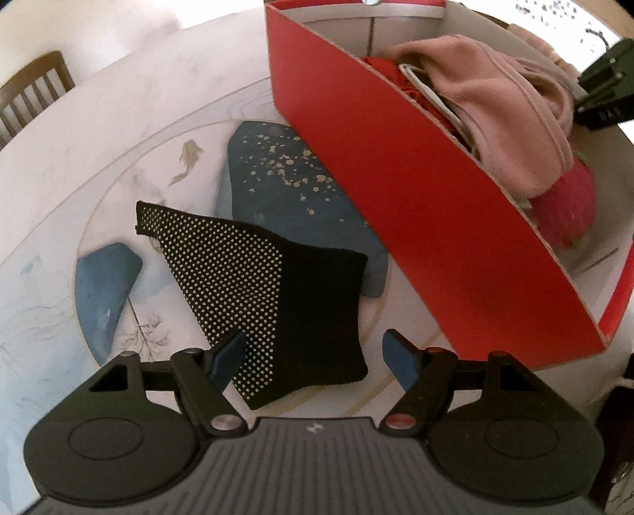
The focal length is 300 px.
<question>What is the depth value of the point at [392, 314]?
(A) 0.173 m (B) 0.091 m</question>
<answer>A</answer>
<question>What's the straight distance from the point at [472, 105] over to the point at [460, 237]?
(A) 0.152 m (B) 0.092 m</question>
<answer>B</answer>
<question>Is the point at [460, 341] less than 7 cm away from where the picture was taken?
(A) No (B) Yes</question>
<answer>A</answer>
